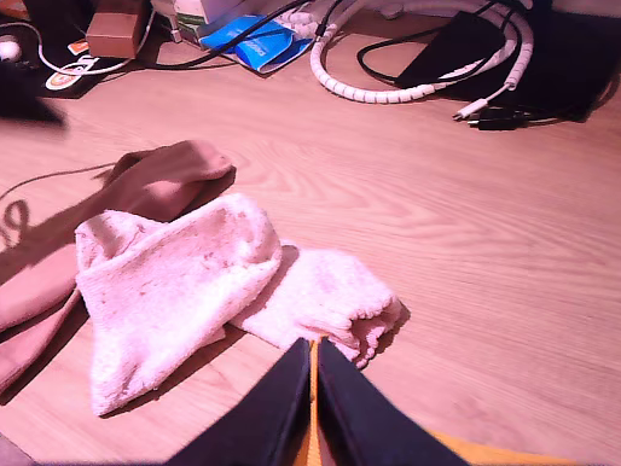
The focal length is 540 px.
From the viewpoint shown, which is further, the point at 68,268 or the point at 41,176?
the point at 41,176

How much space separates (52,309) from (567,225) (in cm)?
38.5

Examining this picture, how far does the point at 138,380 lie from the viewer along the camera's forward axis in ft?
1.113

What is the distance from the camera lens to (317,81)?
593 millimetres

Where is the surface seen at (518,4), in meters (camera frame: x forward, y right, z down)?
(0.555, 0.208, -0.229)

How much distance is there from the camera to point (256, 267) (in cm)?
36.4

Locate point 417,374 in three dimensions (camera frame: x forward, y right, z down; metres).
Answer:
(0.329, 0.064, 0.085)

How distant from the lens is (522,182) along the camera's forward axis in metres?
0.430

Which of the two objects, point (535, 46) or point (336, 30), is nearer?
point (535, 46)

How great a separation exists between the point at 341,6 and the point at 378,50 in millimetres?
101

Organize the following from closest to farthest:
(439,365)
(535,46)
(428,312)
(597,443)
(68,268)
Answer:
1. (597,443)
2. (439,365)
3. (428,312)
4. (68,268)
5. (535,46)

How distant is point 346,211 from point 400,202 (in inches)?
1.73

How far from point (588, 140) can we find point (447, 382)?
254 millimetres

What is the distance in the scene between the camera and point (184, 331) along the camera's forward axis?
351 mm

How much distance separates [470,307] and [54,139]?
47.9 cm

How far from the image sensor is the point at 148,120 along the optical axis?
59.7cm

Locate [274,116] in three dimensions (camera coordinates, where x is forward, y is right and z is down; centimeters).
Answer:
(55.9, -3.6, -11.9)

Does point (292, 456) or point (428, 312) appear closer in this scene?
point (292, 456)

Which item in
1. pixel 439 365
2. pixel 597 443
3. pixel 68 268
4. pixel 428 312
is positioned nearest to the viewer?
pixel 597 443

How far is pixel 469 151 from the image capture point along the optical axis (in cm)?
46.8

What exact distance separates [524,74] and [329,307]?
12.66 inches

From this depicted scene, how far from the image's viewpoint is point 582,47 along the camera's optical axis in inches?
20.74

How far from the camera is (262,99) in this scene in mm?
586
